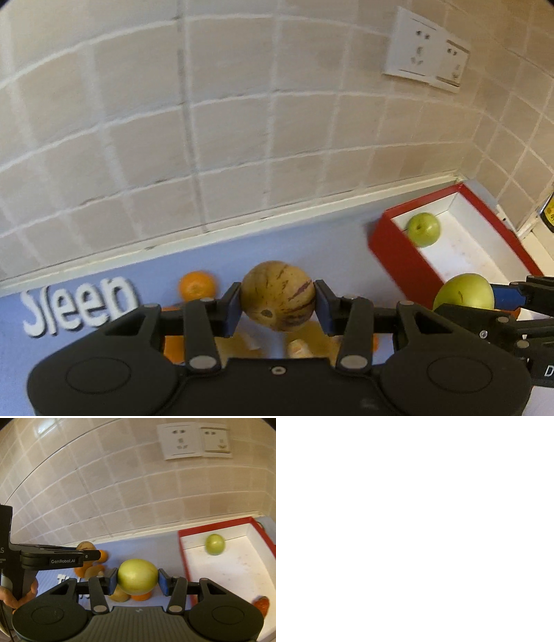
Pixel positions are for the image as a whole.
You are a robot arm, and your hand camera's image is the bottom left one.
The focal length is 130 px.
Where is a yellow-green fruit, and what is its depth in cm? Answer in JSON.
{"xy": [137, 576], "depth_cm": 11.7}
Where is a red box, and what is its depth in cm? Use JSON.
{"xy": [216, 526], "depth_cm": 26.9}
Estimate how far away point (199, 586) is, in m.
0.081
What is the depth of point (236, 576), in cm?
22.0
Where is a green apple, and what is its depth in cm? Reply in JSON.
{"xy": [215, 544], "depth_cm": 25.2}
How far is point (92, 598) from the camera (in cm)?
6.4
